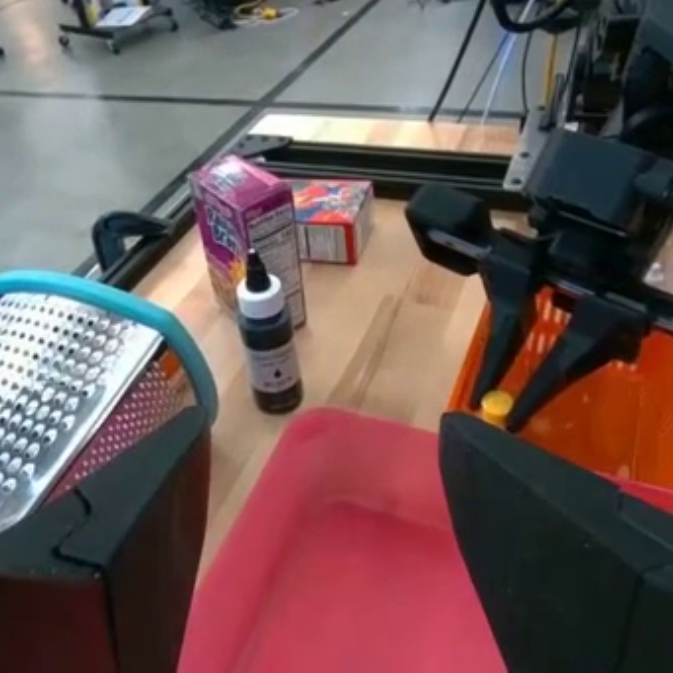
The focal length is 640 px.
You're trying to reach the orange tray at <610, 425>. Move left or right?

Compared with the jaws, the orange tray at <610, 425> is off to the right.

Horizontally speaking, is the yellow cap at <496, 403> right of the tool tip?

Yes.

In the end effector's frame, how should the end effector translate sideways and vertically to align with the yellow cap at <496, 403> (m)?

To center the yellow cap at <496, 403> on the tool axis, the gripper moves 0.105 m right and 0.093 m down.

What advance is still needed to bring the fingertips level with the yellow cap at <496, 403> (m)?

For the fingertips to be even with the yellow cap at <496, 403>, the arm must advance 0.194 m.

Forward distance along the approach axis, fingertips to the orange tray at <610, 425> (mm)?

Along where the gripper points, the separation between its tips and the orange tray at <610, 425> is 243 mm.

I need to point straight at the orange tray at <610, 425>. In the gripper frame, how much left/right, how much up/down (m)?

The in-plane displacement from the gripper axis to the orange tray at <610, 425> amounts to 0.195 m right and 0.132 m down.

